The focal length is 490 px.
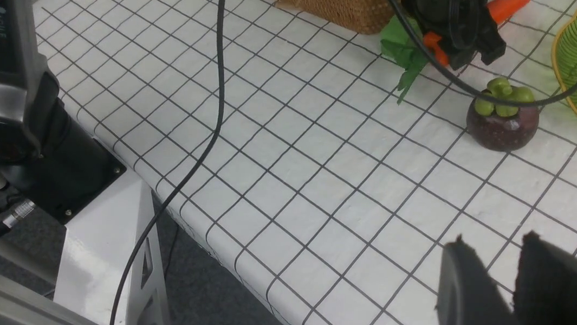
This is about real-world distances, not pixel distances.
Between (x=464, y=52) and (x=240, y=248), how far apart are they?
298mm

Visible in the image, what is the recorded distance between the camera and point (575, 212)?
1.422ft

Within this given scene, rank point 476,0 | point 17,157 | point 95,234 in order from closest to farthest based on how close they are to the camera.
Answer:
point 476,0, point 17,157, point 95,234

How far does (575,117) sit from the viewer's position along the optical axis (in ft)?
1.582

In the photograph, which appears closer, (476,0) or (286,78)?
(476,0)

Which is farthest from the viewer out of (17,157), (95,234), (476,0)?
(95,234)

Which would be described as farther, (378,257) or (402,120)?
(402,120)

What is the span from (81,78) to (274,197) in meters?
0.381

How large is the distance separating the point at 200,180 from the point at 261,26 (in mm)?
250

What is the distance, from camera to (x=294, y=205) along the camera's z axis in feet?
1.676

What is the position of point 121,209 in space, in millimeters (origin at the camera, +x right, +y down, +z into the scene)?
(-199, 56, 592)

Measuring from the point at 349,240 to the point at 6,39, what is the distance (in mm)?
349

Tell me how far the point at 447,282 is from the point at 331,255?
379 mm

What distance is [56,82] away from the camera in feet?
1.725

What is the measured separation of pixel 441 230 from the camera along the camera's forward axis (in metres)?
0.457

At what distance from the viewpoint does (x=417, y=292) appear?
1.415 ft

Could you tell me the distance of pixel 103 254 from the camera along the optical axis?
578mm

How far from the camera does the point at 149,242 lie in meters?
0.623

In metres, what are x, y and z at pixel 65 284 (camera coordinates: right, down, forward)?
(-0.252, 0.137, 0.567)

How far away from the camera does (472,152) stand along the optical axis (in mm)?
493

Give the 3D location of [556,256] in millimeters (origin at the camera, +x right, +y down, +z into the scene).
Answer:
(54, 19, 99)

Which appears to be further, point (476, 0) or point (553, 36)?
point (553, 36)

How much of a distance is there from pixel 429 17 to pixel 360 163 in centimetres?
16.0
